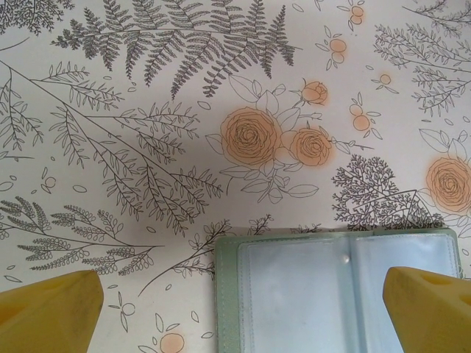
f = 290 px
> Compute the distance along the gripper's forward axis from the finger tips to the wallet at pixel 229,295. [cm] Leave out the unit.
4.8
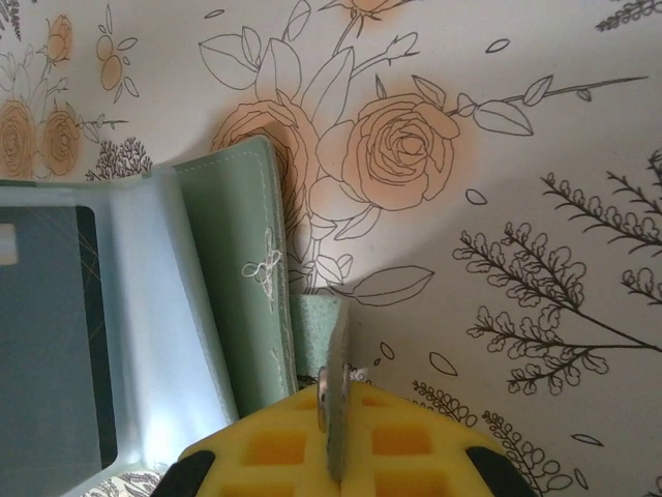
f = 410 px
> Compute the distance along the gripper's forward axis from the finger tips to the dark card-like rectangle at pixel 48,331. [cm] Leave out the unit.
2.5
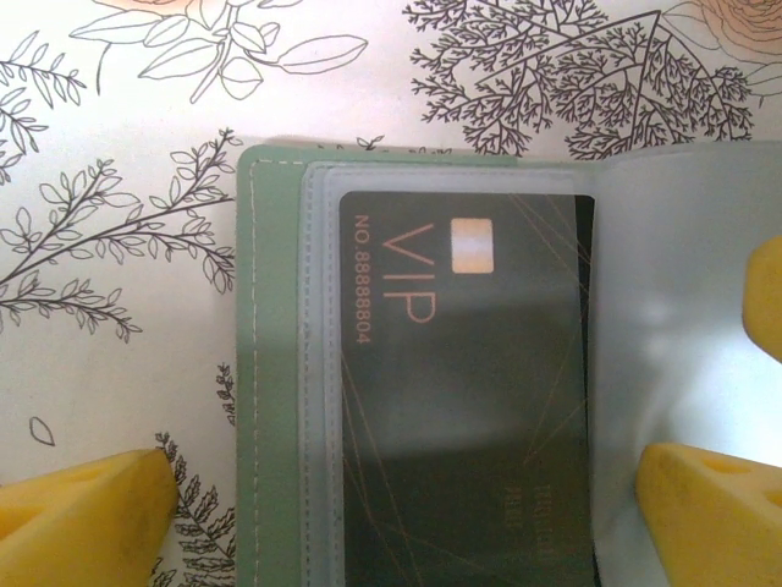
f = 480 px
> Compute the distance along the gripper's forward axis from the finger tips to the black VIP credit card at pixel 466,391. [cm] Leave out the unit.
0.5
